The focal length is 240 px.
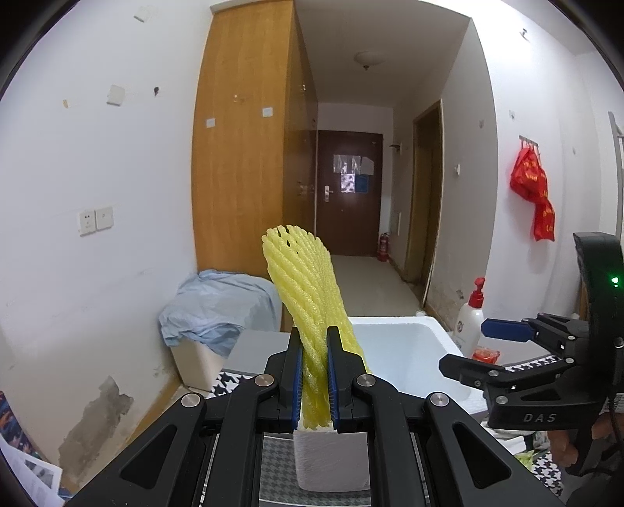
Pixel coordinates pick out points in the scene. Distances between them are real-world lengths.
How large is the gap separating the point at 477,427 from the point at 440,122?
2.275 metres

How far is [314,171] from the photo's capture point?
10.792 feet

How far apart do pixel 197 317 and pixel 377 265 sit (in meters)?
2.765

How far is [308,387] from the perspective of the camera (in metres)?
0.102

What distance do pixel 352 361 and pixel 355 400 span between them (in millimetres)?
19

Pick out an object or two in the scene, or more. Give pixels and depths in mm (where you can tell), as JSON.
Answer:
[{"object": "yellow foam net", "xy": [307, 288]}, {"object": "box", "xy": [413, 323], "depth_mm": 279}]

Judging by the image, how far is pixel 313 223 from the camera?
135.88 inches

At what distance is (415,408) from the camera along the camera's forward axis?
67mm

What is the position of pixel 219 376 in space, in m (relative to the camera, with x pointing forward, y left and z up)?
(0.377, 0.168, -0.190)

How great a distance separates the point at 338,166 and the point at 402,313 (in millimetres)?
2399

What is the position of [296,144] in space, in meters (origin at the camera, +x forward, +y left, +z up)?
(1.575, 0.120, 0.917)

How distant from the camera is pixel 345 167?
3364mm

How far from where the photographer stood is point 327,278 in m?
0.132

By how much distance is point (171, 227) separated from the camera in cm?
109.6

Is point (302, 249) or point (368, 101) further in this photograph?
point (368, 101)

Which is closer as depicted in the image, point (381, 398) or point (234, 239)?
point (381, 398)

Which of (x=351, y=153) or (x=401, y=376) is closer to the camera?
(x=401, y=376)

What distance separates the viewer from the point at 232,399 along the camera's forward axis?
0.067 metres
